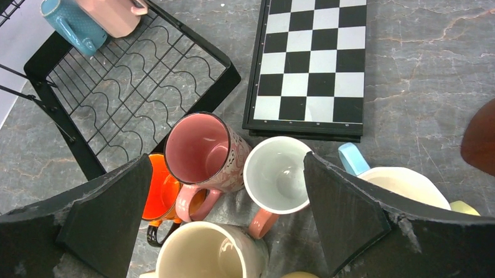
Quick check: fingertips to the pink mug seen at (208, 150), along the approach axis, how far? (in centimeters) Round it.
15cm.

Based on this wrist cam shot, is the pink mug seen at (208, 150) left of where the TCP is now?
Yes.

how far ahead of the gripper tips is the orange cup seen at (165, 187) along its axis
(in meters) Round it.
0.11m.

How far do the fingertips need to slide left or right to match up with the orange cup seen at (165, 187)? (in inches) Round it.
4in left.

